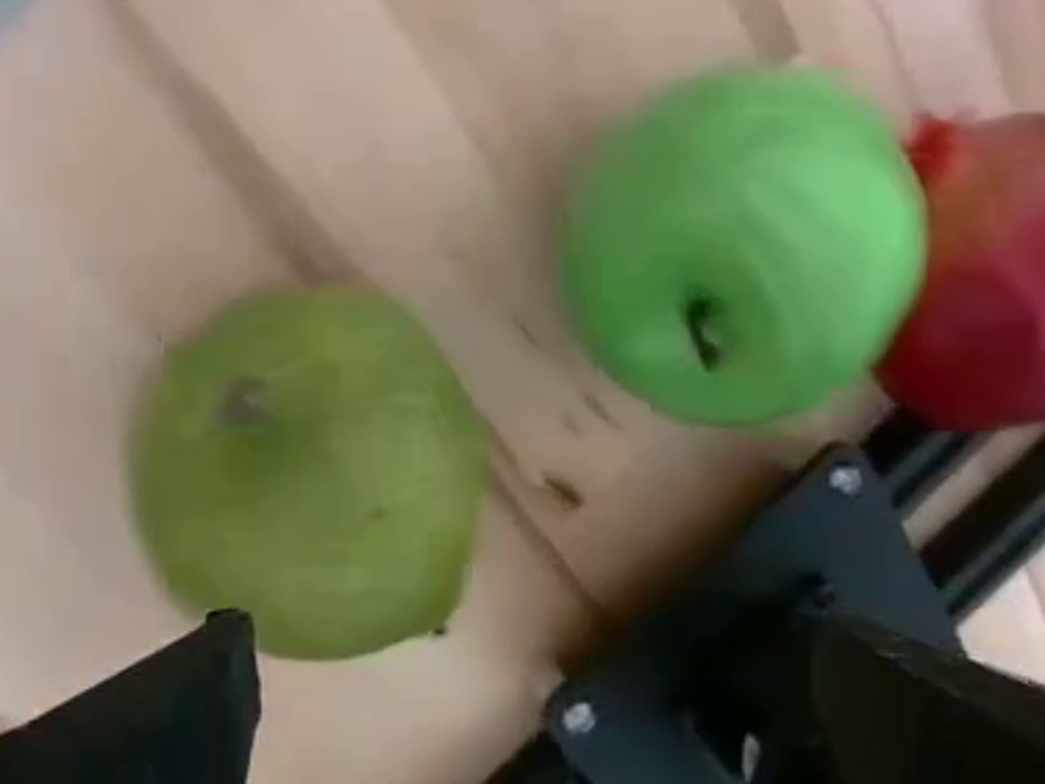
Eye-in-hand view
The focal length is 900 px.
Judging by the image, how wide do you think the bright green toy apple at x=746, y=196 is?
Around 7.8cm.
